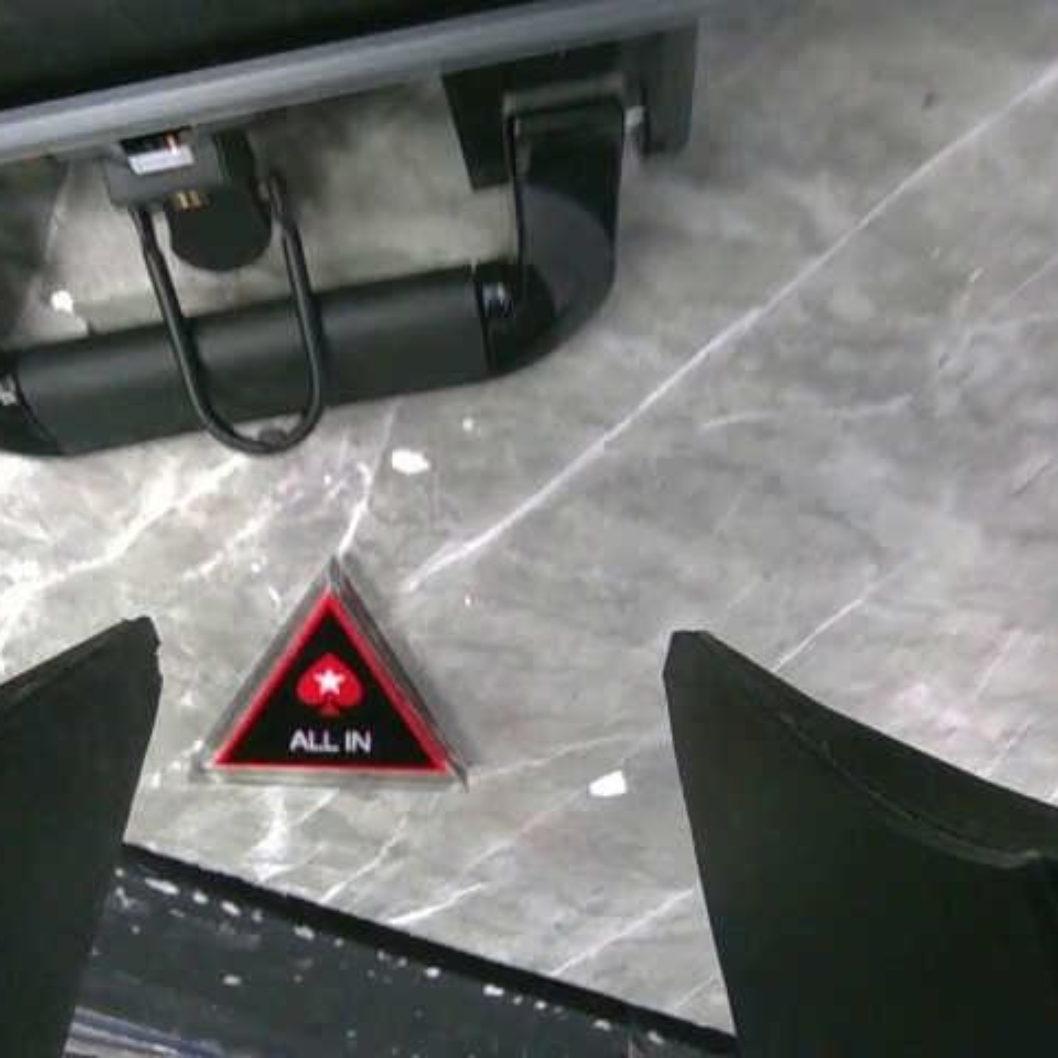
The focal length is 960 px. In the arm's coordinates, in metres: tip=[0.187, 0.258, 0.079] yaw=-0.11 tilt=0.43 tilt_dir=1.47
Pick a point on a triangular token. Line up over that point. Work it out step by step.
Triangular token: pixel (327, 721)
Spot straight below the gripper: (422, 473)
Error right in the picture ≈ -0.024 m
Error up in the picture ≈ -0.063 m
Picture right, in the arm's axes = (cos(yaw), sin(yaw)) = (cos(-0.11), sin(-0.11)) = (0.994, -0.110)
Picture up, in the arm's axes = (-sin(yaw), cos(yaw)) = (0.110, 0.994)
Move = error right × picture right + error up × picture up = -0.024 × (0.994, -0.110) + (-0.063) × (0.110, 0.994) = (-0.031, -0.060) m
Goal = tip + move = (0.187, 0.258) + (-0.031, -0.060) = (0.156, 0.198) m
Length of the move = √((-0.031)² + (-0.060)²) = 0.068 m
Lined up to begin with (within 0.02 m)? 0.068 ≥ 0.02, so no
